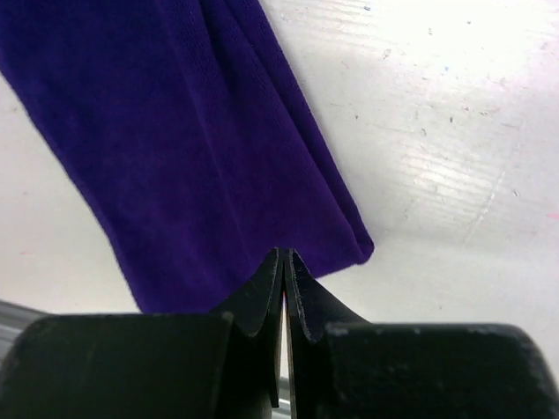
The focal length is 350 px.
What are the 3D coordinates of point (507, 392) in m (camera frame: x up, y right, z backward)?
(-0.016, 0.020, -0.029)

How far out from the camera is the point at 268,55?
16.8 cm

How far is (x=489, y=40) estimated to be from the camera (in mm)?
154

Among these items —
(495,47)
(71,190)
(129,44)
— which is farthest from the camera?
(71,190)

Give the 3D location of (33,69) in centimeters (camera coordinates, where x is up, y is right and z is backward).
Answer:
(7.9, -13.8, -19.8)

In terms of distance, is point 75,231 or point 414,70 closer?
point 414,70

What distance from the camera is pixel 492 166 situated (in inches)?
6.89

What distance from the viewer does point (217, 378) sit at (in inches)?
1.23

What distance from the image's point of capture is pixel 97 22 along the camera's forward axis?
0.587 feet

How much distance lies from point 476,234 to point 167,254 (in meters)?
0.189

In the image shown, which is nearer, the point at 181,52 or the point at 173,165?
the point at 181,52

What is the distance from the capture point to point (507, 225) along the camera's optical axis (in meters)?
0.185

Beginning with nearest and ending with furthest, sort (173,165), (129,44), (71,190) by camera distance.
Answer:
(129,44), (173,165), (71,190)

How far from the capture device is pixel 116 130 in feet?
0.665

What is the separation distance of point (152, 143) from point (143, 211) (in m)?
0.048

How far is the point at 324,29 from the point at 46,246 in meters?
0.240

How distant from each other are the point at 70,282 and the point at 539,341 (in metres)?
0.328

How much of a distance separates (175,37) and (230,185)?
0.261 feet

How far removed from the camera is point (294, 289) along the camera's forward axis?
0.318ft

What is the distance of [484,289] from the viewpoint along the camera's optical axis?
203 millimetres

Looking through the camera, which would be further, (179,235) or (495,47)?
(179,235)

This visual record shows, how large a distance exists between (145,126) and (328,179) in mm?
107

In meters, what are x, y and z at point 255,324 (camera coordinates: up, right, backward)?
(-0.024, -0.005, -0.072)
